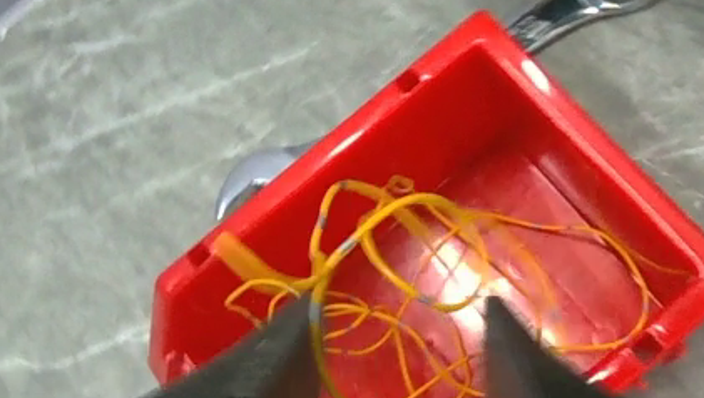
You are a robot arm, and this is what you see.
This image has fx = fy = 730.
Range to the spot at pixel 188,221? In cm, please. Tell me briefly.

It's about 33.9 cm away.

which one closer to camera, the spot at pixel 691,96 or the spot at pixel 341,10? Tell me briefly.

The spot at pixel 691,96 is nearer.

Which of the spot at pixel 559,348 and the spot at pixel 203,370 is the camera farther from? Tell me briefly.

The spot at pixel 559,348, it's more distant.

